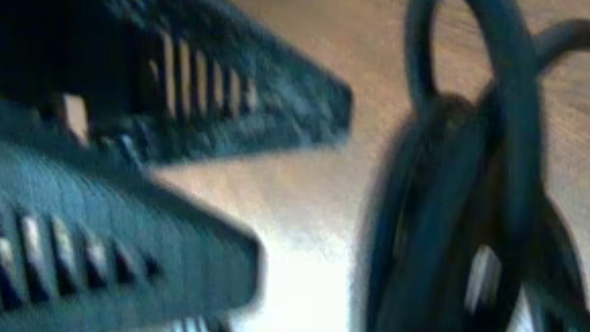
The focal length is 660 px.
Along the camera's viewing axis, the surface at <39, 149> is 10 cm out.
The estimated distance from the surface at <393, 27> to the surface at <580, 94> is 22 cm.
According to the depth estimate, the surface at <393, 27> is 53 cm from the camera.
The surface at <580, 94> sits 33 cm from the camera.
